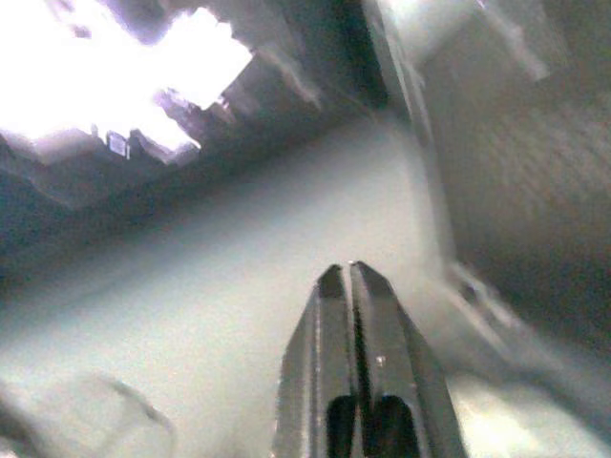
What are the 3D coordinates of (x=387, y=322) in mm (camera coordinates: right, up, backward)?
(17, -21, -81)

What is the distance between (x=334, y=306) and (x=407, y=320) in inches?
0.64

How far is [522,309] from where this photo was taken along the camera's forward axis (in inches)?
15.12

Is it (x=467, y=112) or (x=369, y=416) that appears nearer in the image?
(x=369, y=416)

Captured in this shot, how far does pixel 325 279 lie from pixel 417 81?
0.322 meters

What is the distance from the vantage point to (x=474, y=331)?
41.1 cm

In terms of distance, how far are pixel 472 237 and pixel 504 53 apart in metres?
0.183

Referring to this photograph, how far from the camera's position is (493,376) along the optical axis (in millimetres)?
384

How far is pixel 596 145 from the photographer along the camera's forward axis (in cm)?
26.3

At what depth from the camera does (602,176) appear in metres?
0.269

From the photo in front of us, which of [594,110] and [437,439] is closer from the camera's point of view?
[437,439]

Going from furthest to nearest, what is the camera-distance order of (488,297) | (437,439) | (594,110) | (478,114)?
(488,297), (478,114), (594,110), (437,439)

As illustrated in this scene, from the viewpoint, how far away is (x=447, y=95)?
0.344 metres

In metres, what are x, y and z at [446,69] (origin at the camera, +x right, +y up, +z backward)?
(0.121, 0.135, -0.332)

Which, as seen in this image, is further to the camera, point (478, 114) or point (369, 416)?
point (478, 114)

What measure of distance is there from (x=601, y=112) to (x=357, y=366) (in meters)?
0.270

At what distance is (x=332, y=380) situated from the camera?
70 mm

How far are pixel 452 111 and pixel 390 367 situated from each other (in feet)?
1.067

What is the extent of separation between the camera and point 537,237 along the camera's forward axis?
1.108 ft

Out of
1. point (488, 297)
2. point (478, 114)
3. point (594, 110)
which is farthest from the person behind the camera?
point (488, 297)

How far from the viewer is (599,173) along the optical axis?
270 millimetres

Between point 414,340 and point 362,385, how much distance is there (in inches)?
0.56

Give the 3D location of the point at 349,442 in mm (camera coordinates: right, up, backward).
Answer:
(8, -39, -69)
